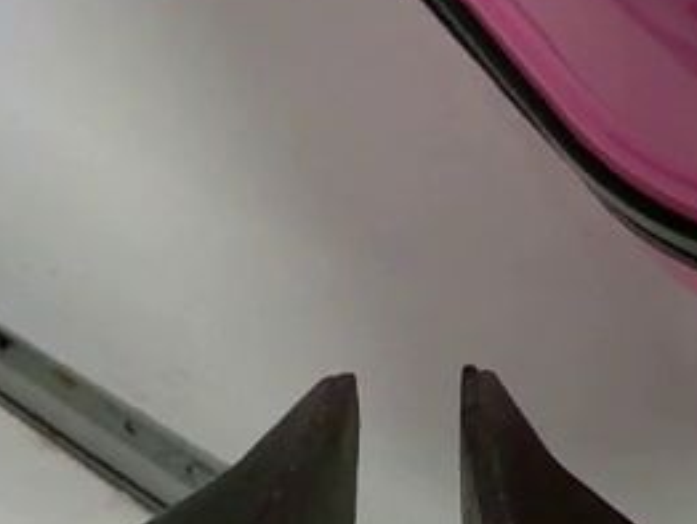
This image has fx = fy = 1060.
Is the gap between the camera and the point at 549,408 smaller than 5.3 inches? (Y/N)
N.
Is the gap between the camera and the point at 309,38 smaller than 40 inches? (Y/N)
Y.
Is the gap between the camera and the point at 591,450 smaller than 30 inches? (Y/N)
Y.
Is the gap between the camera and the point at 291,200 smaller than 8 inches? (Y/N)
N.
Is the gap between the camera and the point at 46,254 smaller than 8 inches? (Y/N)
N.
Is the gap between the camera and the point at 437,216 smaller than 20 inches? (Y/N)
Y.
